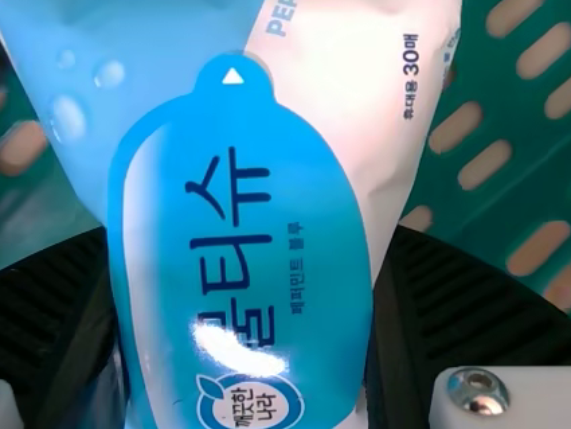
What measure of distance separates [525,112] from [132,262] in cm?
14.3

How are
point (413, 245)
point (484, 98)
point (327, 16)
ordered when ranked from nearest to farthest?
point (327, 16)
point (413, 245)
point (484, 98)

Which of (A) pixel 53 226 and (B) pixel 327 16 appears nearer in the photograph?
(B) pixel 327 16

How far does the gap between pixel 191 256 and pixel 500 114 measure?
12.8 centimetres

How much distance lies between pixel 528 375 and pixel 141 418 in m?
0.074

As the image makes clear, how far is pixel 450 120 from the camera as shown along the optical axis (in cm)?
17.5

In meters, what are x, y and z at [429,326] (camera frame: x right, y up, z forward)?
(0.024, -0.019, 0.090)

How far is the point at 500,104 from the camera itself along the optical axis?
0.572ft

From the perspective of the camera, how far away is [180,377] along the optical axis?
10.3 cm

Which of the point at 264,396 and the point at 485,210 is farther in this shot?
the point at 485,210

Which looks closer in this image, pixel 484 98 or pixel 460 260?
pixel 460 260

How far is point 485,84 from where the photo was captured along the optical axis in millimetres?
171

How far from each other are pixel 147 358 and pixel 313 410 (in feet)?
0.117

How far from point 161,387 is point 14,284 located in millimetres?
34

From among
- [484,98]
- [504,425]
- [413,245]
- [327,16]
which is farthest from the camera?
[484,98]

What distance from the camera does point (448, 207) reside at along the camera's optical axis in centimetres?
18.6

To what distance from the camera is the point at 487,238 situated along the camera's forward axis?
179 mm

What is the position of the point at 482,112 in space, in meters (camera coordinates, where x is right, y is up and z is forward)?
(0.067, 0.035, 0.175)

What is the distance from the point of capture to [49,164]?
168mm

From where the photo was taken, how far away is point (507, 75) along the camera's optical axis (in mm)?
171

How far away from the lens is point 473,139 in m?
0.178

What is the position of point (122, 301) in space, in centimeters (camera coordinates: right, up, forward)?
(-3.0, -1.6, 9.8)

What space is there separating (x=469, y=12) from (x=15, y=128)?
148mm
